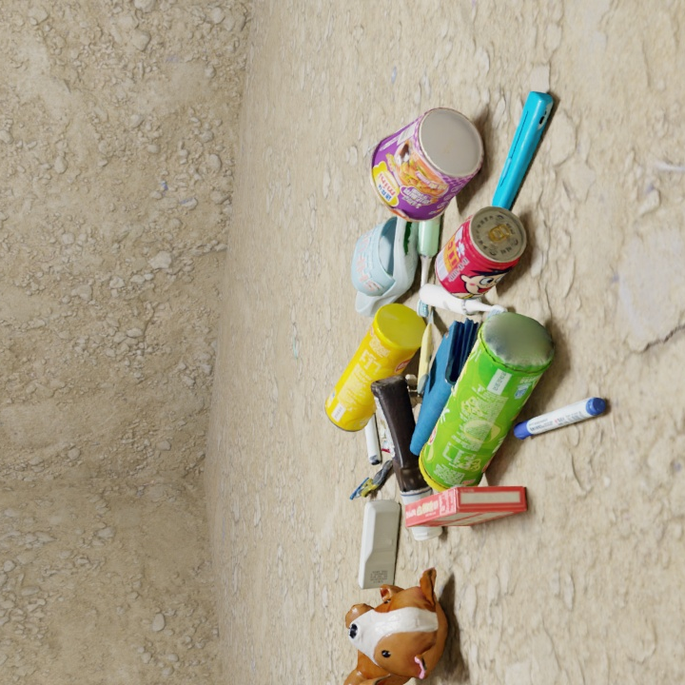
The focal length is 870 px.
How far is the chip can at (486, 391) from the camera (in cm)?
85.3
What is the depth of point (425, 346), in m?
1.002
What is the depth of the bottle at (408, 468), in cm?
103.6
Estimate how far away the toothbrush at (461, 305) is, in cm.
97.2
